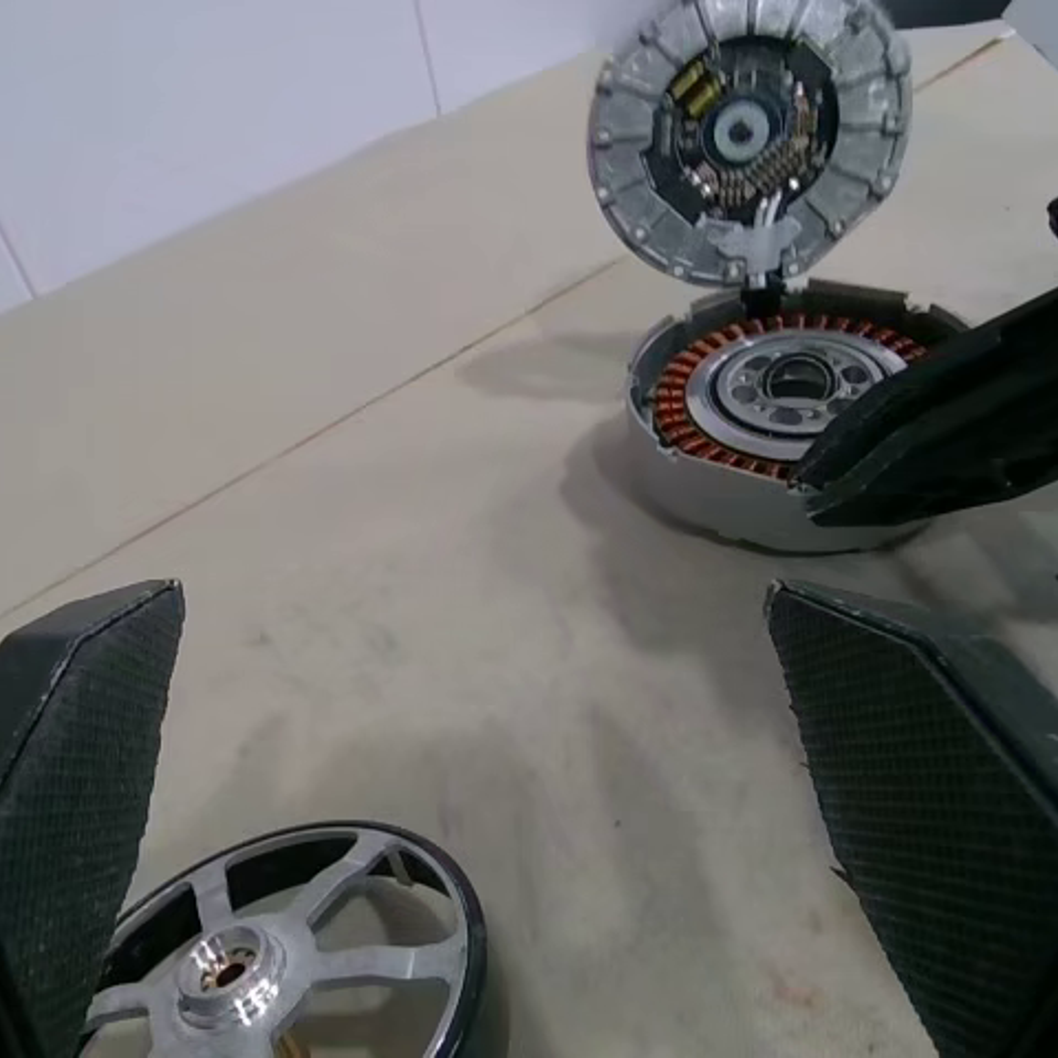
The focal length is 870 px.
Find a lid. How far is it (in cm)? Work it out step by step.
Location: (750, 122)
Edge pixels: (589, 144), (904, 144)
Size in the image = 904 - 589 = 315 px
Physical size ≈ 8.0 cm
Depth = focal length × physical size / size in the image = 870 × 8.0 / 315 = 22.1 cm
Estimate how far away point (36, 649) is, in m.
0.074
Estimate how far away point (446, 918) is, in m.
0.166
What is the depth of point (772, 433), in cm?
23.0
